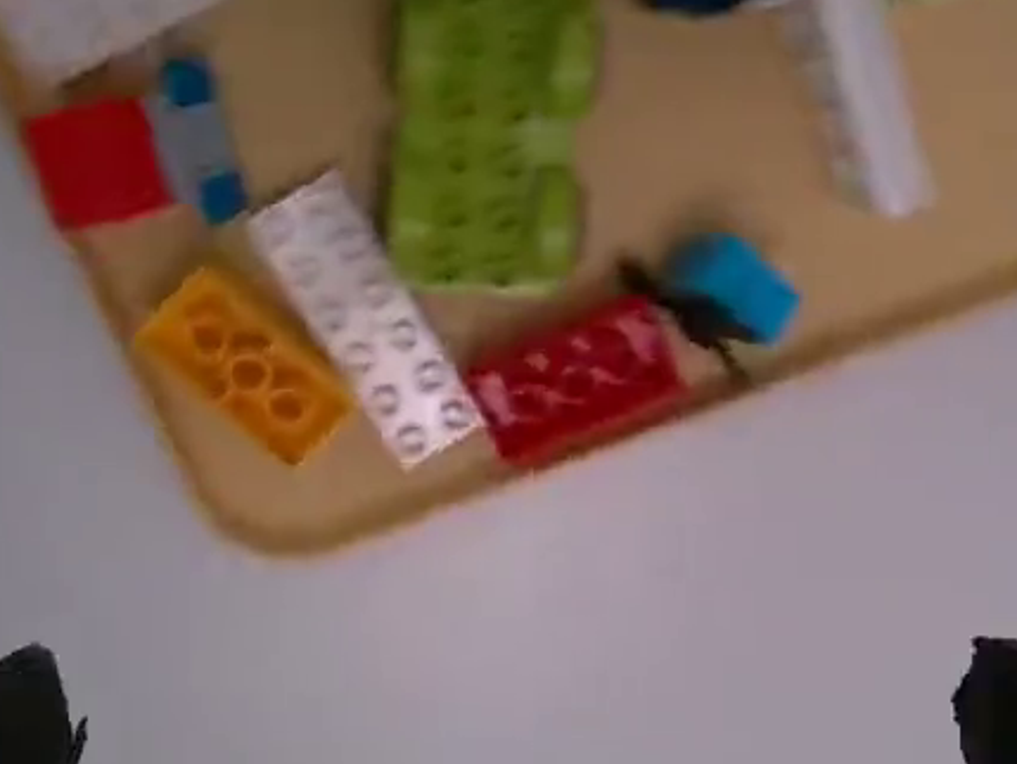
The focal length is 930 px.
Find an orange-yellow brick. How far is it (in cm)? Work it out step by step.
Pixel: (207, 333)
Endpoints: (167, 301), (336, 428)
Apparent size = √((336 - 167)² + (428 - 301)²) = 211 px
True size ≈ 6.4 cm
Depth = focal length × true size / apparent size = 930 × 6.4 / 211 = 28.2 cm
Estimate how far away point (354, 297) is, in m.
0.296
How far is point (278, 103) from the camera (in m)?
0.286
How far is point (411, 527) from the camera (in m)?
0.330
